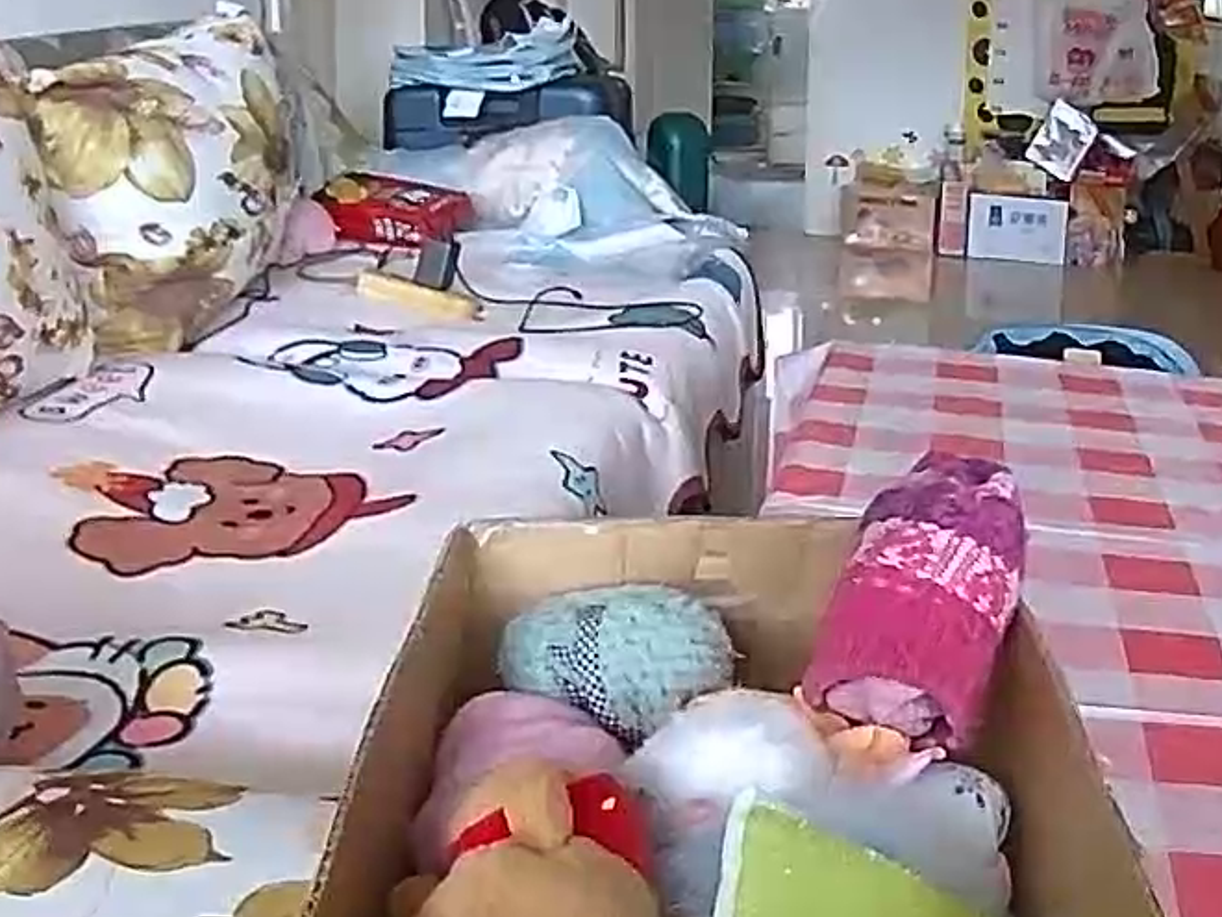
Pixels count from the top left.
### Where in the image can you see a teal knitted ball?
(617,641)

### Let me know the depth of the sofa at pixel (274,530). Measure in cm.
104.1

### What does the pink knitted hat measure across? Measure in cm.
5.7

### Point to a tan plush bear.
(534,901)

